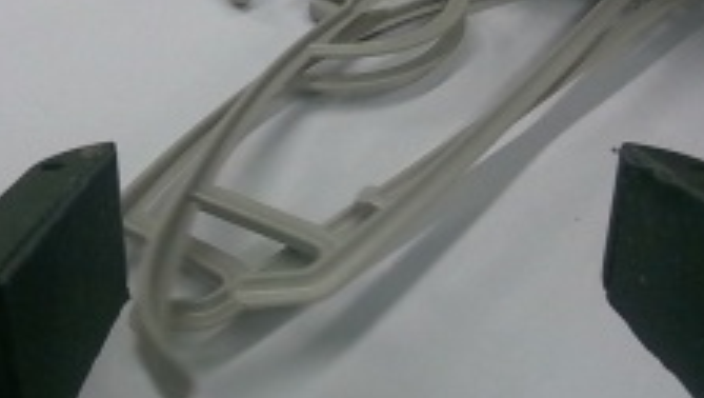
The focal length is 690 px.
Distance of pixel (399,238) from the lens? I'd estimate 10.0 inches.
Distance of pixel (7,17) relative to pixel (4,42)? It comes to 0.9 inches.
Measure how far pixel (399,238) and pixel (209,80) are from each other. Just about 4.8 inches.
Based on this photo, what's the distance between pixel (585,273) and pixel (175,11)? 9.4 inches or so.
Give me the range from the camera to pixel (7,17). Looks like 13.1 inches.
